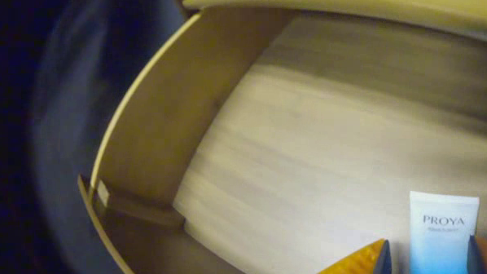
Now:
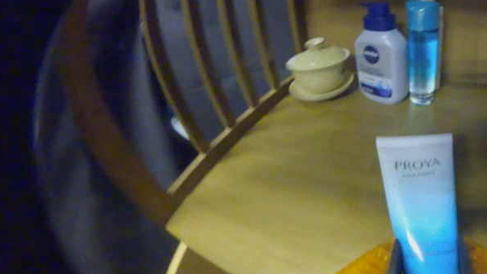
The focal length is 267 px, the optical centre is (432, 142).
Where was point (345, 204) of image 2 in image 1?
out of view
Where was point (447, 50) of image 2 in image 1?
out of view
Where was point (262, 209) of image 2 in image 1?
out of view
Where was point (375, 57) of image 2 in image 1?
out of view
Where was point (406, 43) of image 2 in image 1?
out of view
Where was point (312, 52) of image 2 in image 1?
out of view
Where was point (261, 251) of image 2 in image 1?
out of view
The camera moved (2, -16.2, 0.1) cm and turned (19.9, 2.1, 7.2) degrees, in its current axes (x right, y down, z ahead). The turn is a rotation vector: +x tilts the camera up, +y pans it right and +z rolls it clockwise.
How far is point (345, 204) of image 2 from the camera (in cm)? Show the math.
Same point in image 1: out of view, so can't triangulate
Depth ≈ 20.8 cm
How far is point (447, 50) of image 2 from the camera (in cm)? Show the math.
Same point in image 1: out of view, so can't triangulate
Depth ≈ 34.5 cm
